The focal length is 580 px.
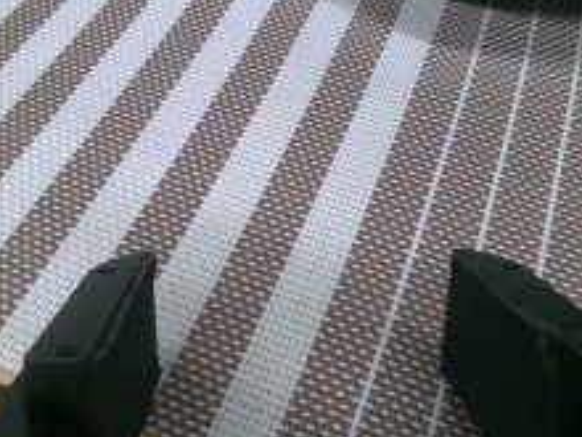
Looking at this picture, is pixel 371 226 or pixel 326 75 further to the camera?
pixel 326 75

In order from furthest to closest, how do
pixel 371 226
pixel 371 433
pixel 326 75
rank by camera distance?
pixel 326 75 → pixel 371 226 → pixel 371 433

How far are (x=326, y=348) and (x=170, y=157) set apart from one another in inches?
2.26

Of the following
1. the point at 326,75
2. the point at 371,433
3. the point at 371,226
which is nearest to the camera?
the point at 371,433

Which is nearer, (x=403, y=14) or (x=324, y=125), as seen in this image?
(x=324, y=125)

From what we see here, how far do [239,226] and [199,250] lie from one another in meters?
0.010

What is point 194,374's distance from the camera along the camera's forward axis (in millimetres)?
104

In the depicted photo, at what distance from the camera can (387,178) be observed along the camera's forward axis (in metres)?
0.133

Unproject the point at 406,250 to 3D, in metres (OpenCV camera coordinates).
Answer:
(0.024, 0.007, 0.122)

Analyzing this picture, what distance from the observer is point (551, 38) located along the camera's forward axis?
0.164 meters

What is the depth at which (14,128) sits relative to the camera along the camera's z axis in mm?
136

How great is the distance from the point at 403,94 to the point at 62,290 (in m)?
0.094

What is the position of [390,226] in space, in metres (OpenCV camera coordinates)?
(0.021, 0.002, 0.125)

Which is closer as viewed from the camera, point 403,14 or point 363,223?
point 363,223

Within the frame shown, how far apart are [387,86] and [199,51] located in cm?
5.0

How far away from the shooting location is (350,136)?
0.140m

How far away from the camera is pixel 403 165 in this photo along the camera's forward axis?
0.135 metres

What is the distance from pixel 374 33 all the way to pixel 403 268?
7.4cm

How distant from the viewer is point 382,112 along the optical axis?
0.475 ft

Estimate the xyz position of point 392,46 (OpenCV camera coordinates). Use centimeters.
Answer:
(2.7, -4.6, 15.9)

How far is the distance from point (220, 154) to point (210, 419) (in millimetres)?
61

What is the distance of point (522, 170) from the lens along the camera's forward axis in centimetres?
13.6

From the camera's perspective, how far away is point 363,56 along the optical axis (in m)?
0.156
